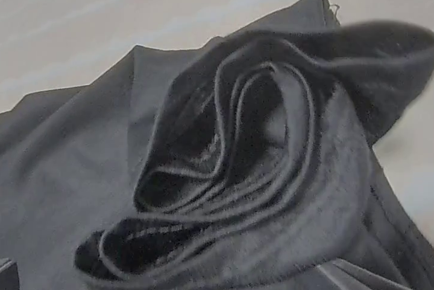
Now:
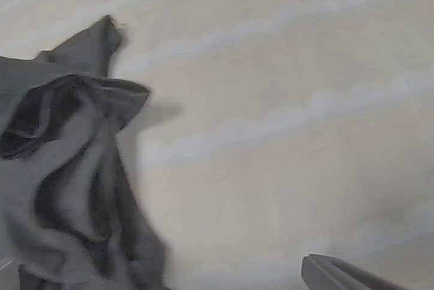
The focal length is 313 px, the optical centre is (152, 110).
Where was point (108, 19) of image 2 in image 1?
out of view
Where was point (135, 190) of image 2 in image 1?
[427, 238]
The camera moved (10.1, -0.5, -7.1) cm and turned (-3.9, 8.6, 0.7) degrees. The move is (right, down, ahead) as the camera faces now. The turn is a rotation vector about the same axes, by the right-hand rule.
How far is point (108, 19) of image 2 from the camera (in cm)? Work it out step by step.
Match in image 1: out of view, so can't triangulate
Depth ≈ 23.1 cm
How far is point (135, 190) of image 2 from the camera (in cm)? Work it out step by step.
Match in image 1: (427, 238)
Lens distortion: too large to triangulate
Depth ≈ 18.0 cm
